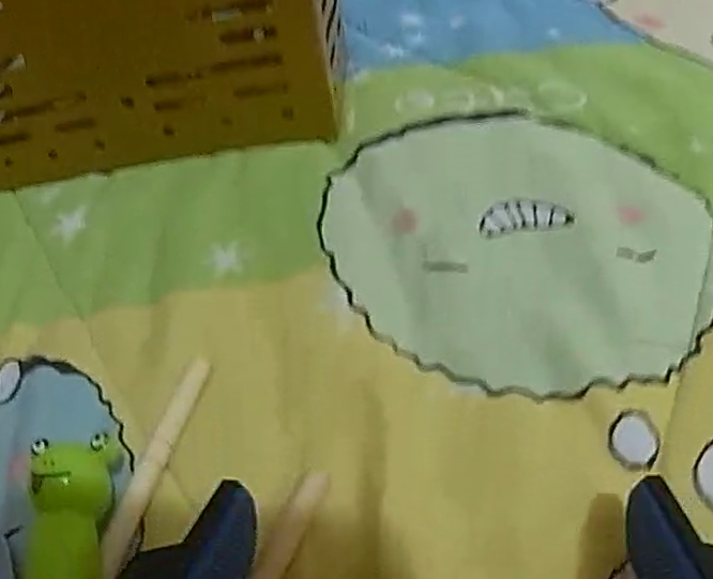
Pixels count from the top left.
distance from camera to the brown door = Not in this picture.
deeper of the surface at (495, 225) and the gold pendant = No gold pendant in view.
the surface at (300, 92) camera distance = 217 mm.
